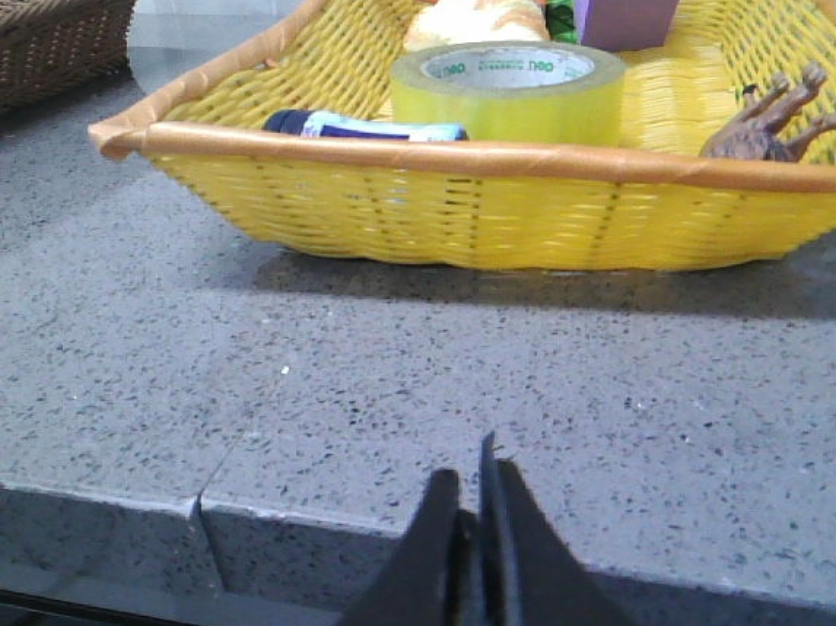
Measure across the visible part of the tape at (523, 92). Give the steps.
True size ~ 10.3 cm
Opposite edges: (391, 85), (621, 95)
Apparent size = sqrt((621 - 391)**2 + (95 - 85)**2) = 230 px
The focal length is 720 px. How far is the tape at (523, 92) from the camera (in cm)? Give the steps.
Distance = focal length * true size / apparent size = 720 * 10.3 / 230 = 32.2 cm
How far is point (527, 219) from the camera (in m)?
0.255
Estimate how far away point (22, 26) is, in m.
0.448
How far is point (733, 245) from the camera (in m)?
0.264
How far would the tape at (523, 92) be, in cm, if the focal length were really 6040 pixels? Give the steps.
Distance = focal length * true size / apparent size = 6040 * 10.3 / 230 = 270.5 cm
